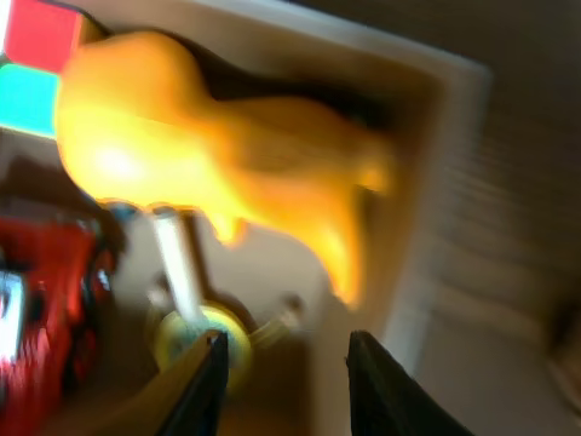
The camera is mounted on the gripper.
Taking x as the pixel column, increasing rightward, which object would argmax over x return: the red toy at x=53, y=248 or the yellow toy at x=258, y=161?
the yellow toy

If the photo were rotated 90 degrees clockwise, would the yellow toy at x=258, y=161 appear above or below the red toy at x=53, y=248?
below

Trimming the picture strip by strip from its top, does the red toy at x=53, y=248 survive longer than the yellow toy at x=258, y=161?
yes

